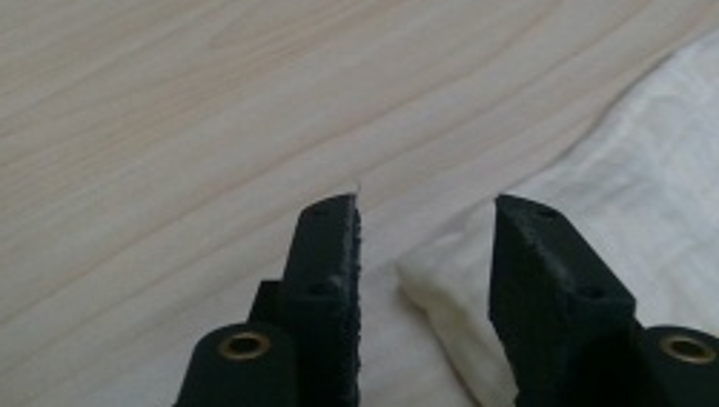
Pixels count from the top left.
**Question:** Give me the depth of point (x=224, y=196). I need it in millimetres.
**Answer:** Around 167mm.

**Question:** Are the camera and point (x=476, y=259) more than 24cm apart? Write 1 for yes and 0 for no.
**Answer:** 0

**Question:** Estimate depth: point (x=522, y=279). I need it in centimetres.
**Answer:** Around 9.0cm.

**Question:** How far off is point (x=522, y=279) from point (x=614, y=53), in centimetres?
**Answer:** Around 12.3cm.

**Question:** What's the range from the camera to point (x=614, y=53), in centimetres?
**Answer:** Around 18.6cm.

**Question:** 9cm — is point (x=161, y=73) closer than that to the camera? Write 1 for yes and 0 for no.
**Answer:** 0

